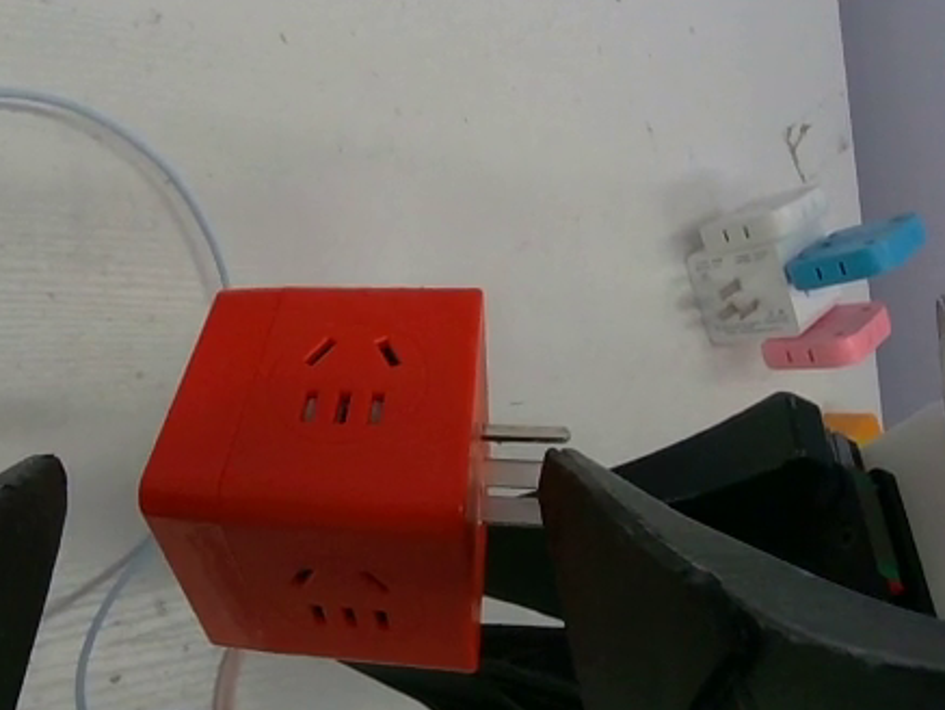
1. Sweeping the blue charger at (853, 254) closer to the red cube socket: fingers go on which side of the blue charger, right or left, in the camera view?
right
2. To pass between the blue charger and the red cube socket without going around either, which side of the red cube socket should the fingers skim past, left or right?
right
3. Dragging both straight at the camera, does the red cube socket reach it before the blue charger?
yes
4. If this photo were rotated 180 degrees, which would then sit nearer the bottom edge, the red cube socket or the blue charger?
the blue charger
